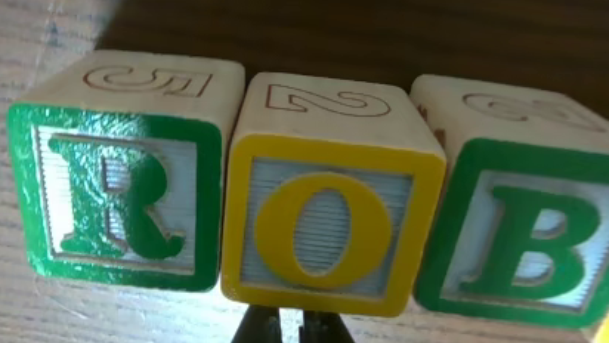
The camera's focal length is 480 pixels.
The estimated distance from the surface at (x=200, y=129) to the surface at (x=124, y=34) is 4 centimeters.
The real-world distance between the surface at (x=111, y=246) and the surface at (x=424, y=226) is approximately 5 centimeters.
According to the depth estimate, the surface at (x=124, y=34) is 9 centimeters from the camera.
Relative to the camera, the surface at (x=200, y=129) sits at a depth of 6 centimeters.
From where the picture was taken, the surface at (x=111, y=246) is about 7 centimeters away.
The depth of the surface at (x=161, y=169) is 6 centimeters.
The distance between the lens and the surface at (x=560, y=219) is 7 centimeters.
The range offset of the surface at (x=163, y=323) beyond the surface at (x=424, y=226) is 5 centimeters.
